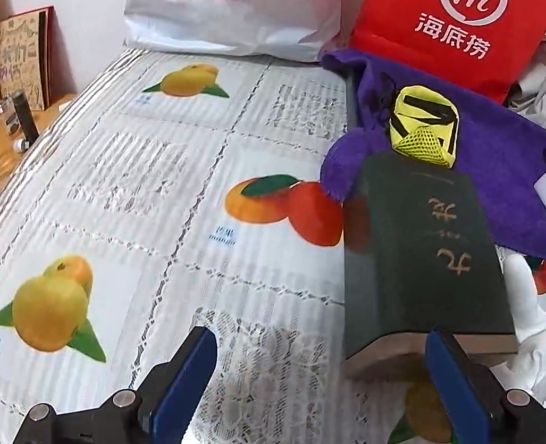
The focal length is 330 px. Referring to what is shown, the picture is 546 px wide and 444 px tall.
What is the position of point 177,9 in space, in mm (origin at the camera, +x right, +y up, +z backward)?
(-107, 220, -279)

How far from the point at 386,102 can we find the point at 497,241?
0.168 meters

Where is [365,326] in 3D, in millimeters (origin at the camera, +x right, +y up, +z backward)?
(43, -49, -143)

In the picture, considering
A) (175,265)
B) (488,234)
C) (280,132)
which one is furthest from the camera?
(280,132)

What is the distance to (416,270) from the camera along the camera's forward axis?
13.6 centimetres

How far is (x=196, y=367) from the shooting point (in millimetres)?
95

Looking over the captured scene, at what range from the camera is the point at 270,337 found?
171mm

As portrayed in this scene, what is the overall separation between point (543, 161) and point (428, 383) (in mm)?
373

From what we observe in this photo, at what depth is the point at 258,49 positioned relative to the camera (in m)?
0.316

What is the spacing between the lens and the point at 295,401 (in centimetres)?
15.1

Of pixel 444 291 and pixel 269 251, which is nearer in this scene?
pixel 444 291

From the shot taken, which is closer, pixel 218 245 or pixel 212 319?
pixel 212 319

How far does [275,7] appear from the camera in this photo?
0.898 ft

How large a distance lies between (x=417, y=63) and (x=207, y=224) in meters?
0.329

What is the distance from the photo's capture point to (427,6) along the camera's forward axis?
288mm

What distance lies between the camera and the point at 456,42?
30.8 cm

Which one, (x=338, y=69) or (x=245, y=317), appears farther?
(x=338, y=69)

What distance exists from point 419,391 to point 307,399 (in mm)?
69

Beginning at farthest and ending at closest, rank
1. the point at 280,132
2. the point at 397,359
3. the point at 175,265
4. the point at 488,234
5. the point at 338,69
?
the point at 338,69 > the point at 280,132 > the point at 175,265 > the point at 488,234 > the point at 397,359

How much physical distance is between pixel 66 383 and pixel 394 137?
0.306m

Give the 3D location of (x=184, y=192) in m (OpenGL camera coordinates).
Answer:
(-0.062, 0.021, -0.222)

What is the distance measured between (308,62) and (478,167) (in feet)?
0.741

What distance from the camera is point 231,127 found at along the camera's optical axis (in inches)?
10.52
